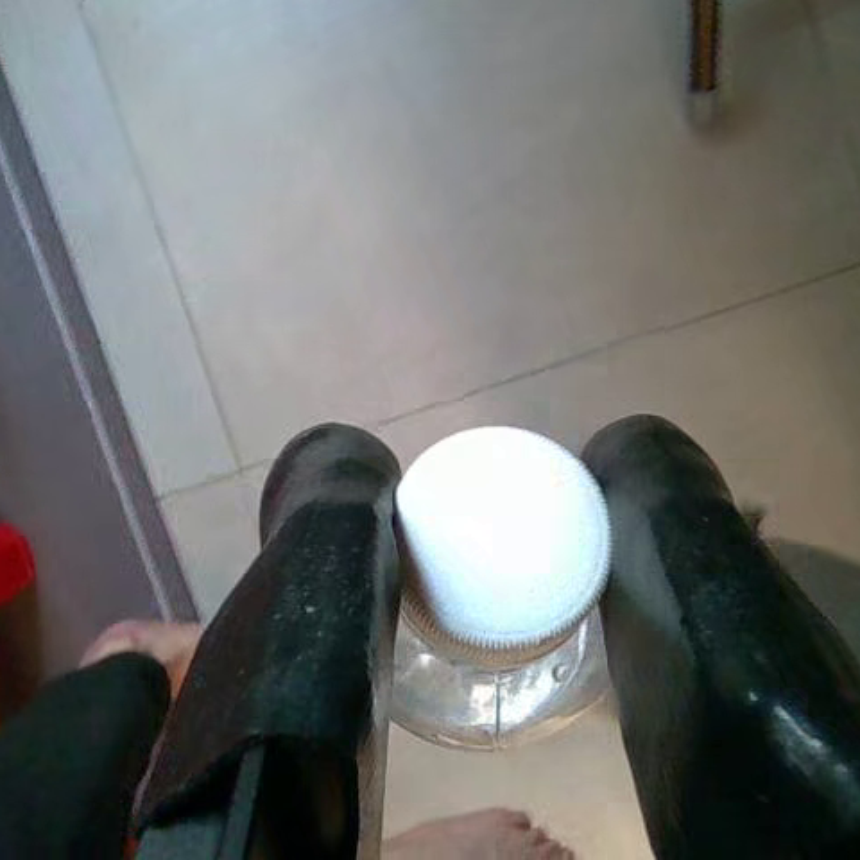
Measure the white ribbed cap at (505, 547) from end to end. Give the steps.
Physical span ≈ 2.6 cm
Endpoints: (495, 427), (514, 653)
Apparent span = √((514 − 495)² + (653 − 427)²) = 227 px
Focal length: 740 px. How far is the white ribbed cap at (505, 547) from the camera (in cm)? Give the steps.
Depth = focal length × physical span / apparent span = 740 × 2.6 / 227 = 8.5 cm
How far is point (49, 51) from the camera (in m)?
0.684
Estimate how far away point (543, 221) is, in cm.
64.9
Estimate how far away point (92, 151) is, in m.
0.686
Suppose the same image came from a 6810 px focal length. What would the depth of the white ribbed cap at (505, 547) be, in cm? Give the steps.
Depth = focal length × physical span / apparent span = 6810 × 2.6 / 227 = 78.0 cm
